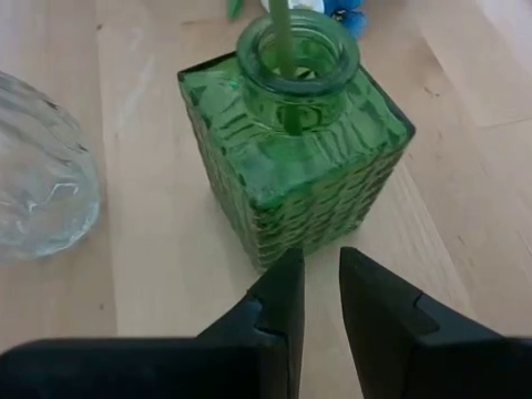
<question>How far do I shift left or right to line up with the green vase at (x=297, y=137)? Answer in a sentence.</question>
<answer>The arm's lateral step to align the jaws with the green vase at (x=297, y=137) is 0.8cm left.</answer>
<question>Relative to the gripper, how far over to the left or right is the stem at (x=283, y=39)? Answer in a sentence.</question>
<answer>The left-right offset of the stem at (x=283, y=39) with respect to the end effector is 1.2cm left.</answer>
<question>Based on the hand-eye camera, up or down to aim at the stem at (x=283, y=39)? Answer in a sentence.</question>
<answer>To point straight at the stem at (x=283, y=39), the robot's hand shifts in its camera picture up.</answer>
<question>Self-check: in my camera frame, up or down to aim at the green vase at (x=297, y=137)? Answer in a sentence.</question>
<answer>For the jaws to point directly at the green vase at (x=297, y=137), the camera frame direction is up.</answer>
